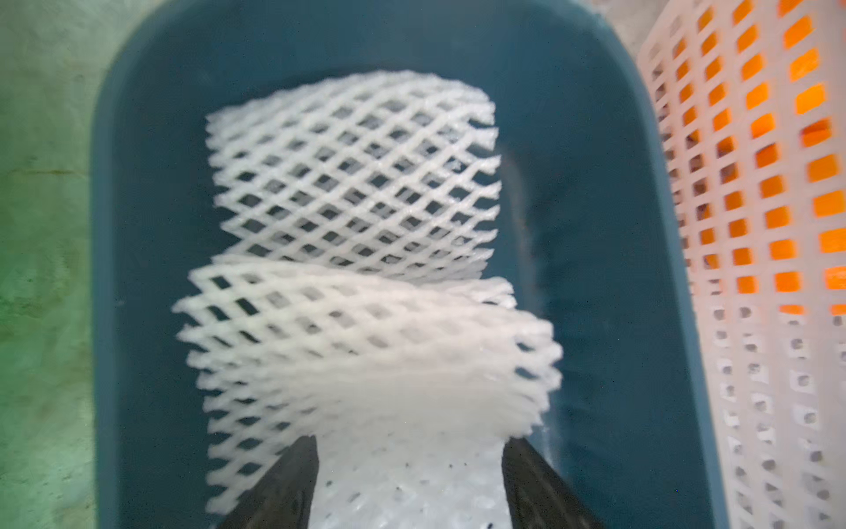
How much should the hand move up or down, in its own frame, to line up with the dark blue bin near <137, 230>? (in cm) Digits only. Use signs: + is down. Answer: -6.2
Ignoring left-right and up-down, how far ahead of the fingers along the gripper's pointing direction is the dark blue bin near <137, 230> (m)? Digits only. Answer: 0.013
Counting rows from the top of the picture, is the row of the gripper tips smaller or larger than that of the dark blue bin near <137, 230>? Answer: larger
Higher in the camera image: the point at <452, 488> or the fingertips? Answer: the fingertips
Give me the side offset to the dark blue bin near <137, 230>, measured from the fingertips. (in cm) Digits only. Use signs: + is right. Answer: -7.4
